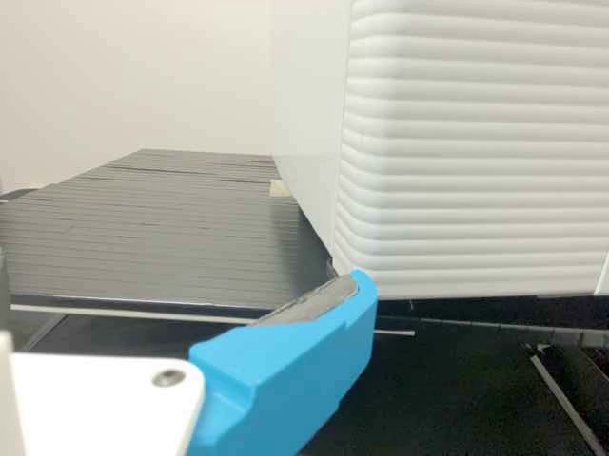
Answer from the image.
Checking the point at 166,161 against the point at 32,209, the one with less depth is the point at 32,209.
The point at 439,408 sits 426 millimetres from the camera.
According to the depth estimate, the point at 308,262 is 350 millimetres from the camera.
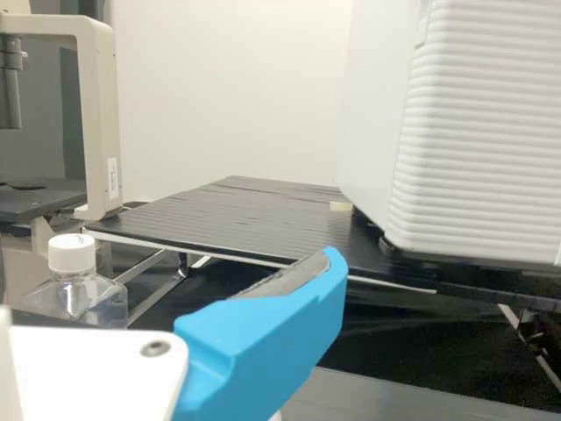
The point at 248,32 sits 1094 millimetres from the camera.
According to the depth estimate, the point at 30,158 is 1134 millimetres from the camera.
